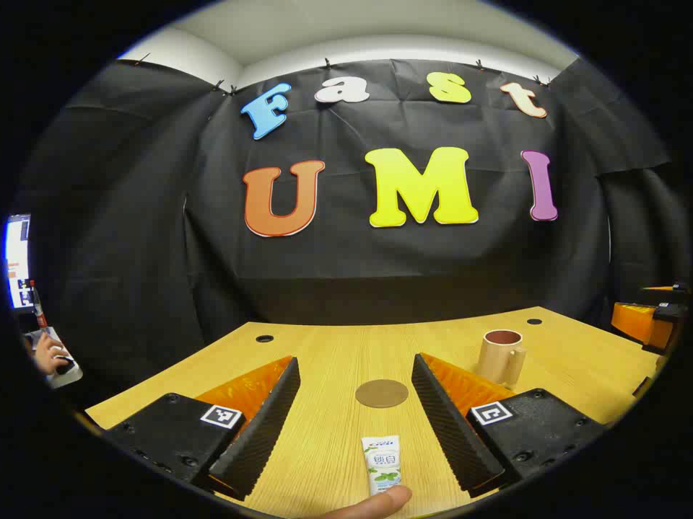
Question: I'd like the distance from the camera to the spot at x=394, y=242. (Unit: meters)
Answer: 0.658m.

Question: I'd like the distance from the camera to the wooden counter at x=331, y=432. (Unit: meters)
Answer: 0.230m.

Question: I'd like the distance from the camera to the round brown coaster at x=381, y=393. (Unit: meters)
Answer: 0.321m.

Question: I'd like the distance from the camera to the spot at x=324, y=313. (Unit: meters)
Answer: 0.682m.

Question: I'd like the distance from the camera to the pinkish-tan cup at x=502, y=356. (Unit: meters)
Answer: 0.271m.

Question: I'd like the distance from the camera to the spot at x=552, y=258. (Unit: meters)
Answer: 0.580m.

